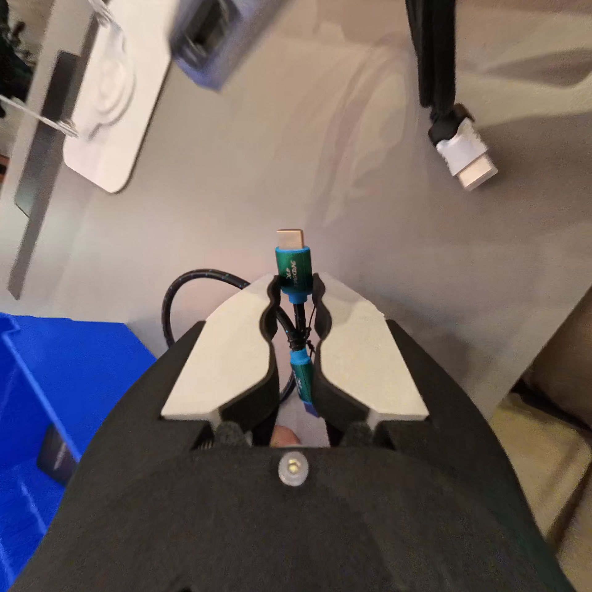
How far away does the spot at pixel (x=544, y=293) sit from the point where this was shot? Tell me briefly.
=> It's 13.8 cm away.
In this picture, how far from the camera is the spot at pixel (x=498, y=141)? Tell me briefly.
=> About 14.9 cm.
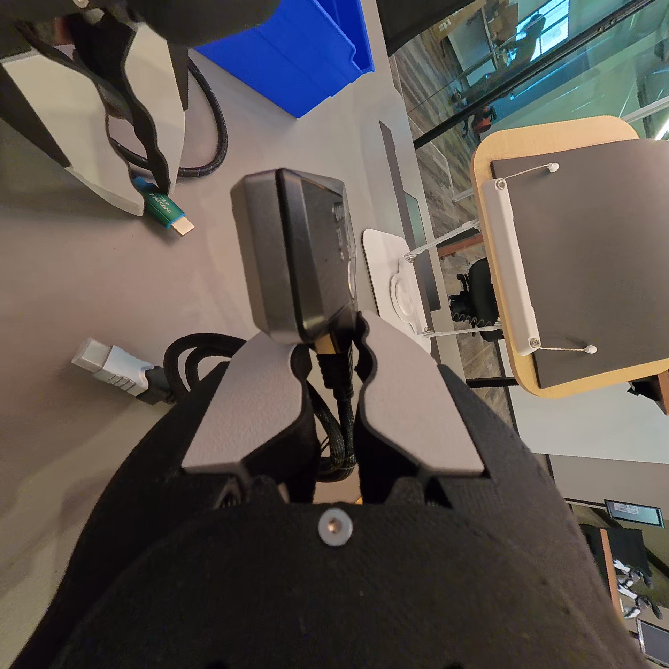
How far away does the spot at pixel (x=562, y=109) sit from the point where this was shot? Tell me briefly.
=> It's 422.9 cm away.
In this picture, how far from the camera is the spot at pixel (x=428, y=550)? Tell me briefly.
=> About 4.7 cm.
